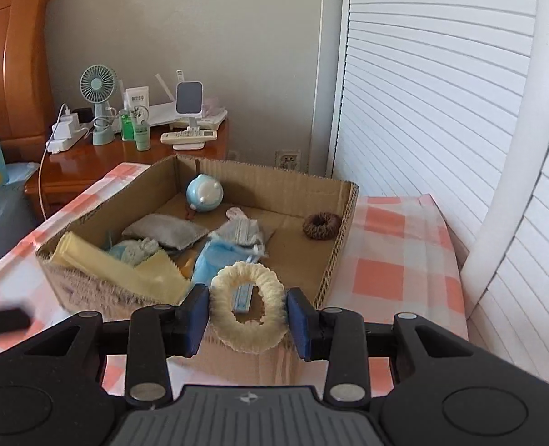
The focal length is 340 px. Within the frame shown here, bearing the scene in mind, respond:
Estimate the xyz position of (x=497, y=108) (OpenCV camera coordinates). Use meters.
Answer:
(0.279, -0.137, 0.336)

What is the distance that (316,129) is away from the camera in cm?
104.6

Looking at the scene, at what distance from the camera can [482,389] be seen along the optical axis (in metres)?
0.057

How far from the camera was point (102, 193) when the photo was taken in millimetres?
479

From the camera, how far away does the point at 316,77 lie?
3.140ft

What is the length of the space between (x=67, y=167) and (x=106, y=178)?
0.853 feet

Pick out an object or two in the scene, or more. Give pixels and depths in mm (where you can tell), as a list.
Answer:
- blue-white ball [204,192]: 403 mm
- brown scrunchie [321,225]: 410 mm
- small fan [99,86]: 719 mm
- cream fluffy scrunchie [247,324]: 142 mm
- wooden nightstand [115,158]
- grey pouch [165,232]: 352 mm

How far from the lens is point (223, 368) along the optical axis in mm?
234

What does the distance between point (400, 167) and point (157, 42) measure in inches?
29.31

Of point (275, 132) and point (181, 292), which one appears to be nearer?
point (181, 292)

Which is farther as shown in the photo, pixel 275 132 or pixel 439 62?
pixel 275 132

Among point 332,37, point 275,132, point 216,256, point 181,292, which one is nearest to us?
point 181,292

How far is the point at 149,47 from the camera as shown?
33.16 inches

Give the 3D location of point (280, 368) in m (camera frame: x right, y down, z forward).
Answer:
(0.005, 0.096, 0.209)

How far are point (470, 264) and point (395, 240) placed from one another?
10.2cm

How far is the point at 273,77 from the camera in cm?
94.9

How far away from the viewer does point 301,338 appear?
11.0cm

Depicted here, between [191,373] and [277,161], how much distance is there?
0.924 metres
